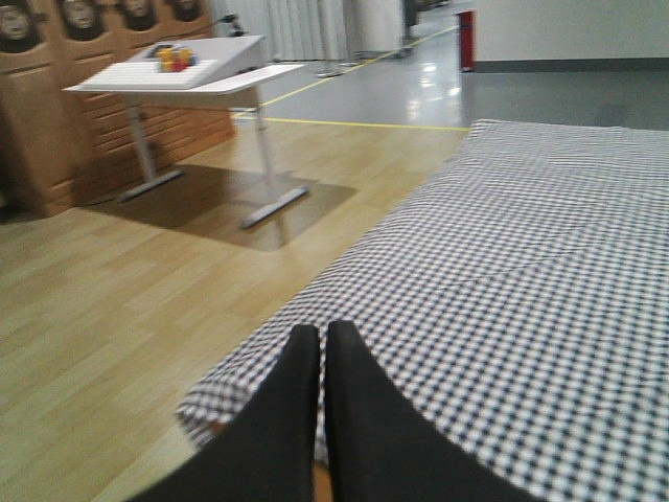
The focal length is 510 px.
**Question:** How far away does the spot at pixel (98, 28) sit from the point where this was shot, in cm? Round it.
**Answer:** 313 centimeters

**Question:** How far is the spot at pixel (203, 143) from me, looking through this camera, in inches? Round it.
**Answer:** 155 inches

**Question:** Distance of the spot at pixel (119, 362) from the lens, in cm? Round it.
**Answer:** 173 centimeters

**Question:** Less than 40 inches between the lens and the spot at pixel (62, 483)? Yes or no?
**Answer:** no

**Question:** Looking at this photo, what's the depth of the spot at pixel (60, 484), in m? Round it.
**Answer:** 1.30 meters

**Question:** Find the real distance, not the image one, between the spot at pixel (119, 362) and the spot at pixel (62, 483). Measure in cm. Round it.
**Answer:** 47 centimeters

